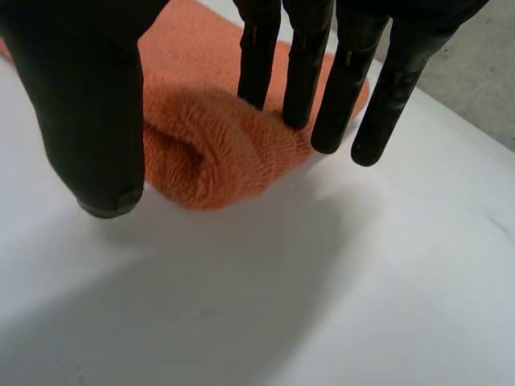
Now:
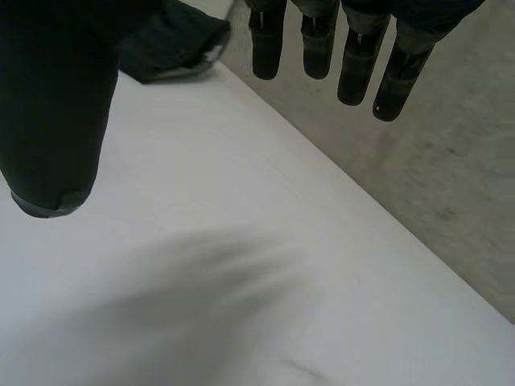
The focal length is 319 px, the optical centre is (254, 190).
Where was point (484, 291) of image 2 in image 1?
[484, 125]
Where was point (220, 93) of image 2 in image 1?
out of view
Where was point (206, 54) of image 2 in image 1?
out of view
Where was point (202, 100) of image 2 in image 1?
out of view
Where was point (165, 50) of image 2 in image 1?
out of view
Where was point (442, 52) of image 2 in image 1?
out of view
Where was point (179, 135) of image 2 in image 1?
out of view
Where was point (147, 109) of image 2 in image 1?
out of view
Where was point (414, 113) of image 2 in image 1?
out of view
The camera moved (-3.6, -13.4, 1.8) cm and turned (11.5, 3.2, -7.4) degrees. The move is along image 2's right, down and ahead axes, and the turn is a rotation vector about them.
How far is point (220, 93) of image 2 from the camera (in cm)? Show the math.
Match in image 1: out of view, so can't triangulate
Estimated depth ≈ 65.1 cm
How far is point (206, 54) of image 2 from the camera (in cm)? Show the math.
Match in image 1: out of view, so can't triangulate
Estimated depth ≈ 65.1 cm
